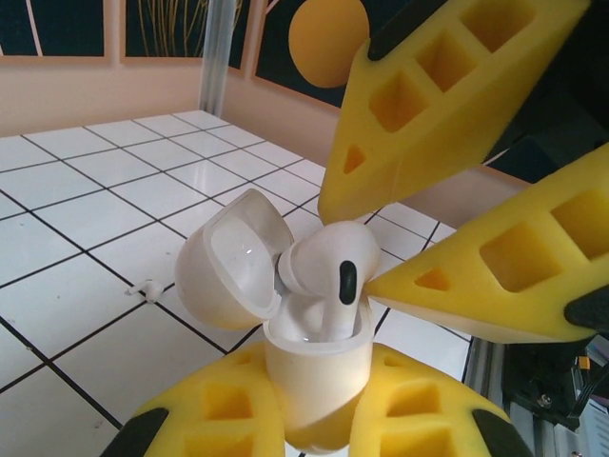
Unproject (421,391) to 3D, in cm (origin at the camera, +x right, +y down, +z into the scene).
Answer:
(2.3, 3.2, 7.4)

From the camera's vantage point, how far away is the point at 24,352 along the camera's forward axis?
0.963 ft

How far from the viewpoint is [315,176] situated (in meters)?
0.727

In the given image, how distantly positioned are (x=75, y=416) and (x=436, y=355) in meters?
0.337

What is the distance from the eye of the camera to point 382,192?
0.092 meters

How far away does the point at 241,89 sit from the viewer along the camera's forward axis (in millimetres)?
882

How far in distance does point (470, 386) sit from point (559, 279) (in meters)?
0.372

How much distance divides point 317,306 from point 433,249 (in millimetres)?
26

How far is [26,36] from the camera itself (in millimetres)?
537

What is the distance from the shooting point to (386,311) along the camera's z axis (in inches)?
17.55

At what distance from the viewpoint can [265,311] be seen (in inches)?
3.11

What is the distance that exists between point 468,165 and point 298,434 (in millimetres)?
89

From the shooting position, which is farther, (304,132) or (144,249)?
(304,132)

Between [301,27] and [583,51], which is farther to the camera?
[301,27]

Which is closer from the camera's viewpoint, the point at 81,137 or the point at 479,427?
the point at 479,427

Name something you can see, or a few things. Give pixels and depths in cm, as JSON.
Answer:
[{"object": "white charging case", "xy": [314, 367], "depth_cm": 6.5}]

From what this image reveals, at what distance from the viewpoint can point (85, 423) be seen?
0.860 feet

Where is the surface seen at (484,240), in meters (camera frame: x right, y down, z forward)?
(0.033, 0.002, 0.068)
